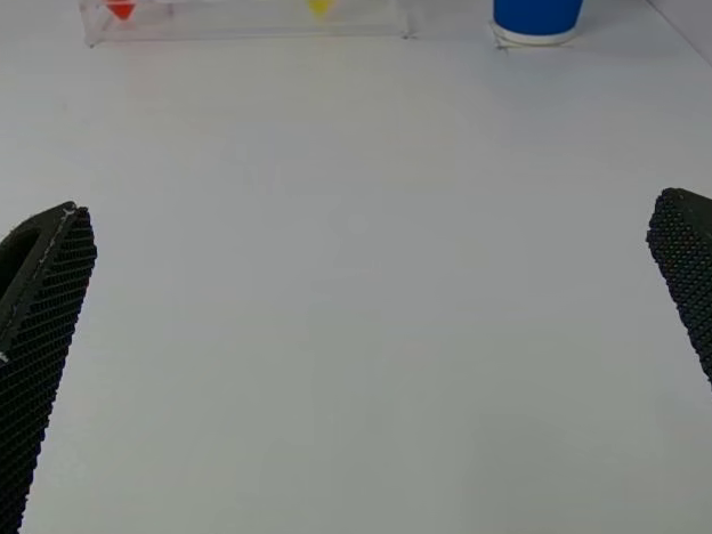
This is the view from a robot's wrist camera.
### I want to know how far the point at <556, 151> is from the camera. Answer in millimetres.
about 421mm

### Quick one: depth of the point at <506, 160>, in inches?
about 16.3in

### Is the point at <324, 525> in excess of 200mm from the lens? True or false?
true

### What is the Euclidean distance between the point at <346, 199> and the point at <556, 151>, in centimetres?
about 12.6cm

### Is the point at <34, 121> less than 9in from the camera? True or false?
false

